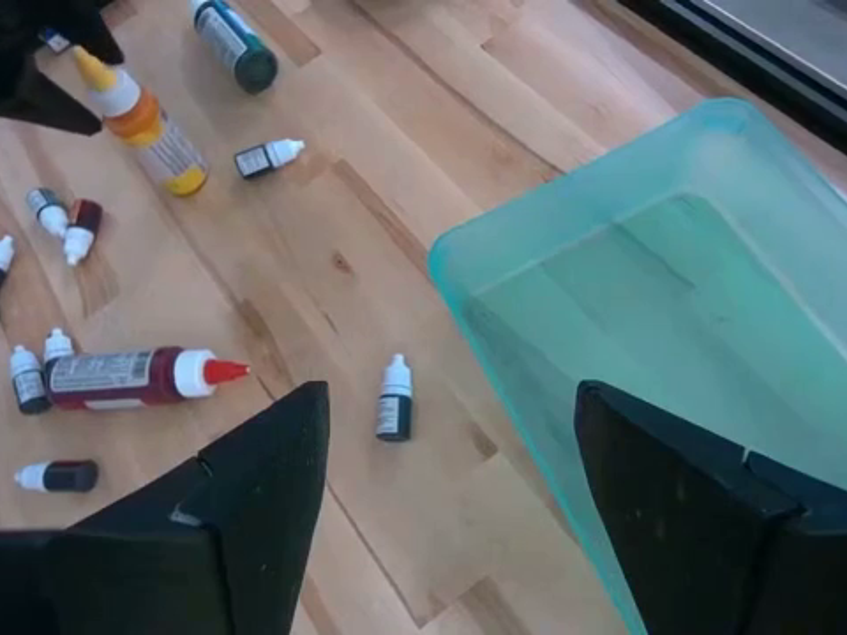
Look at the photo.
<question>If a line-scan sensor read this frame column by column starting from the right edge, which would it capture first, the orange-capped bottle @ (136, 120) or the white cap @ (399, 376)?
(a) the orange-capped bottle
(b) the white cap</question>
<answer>(b)</answer>
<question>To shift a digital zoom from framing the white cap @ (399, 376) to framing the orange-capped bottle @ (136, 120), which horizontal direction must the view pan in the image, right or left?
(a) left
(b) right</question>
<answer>(a)</answer>
